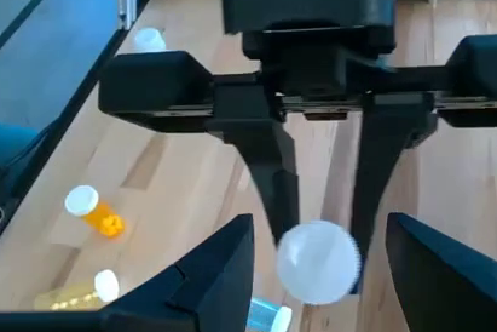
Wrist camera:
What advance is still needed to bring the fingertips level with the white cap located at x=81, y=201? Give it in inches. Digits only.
7.9
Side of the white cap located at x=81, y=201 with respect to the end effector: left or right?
left
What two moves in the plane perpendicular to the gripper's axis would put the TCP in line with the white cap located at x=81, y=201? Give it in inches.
left 7.4; down 3.6
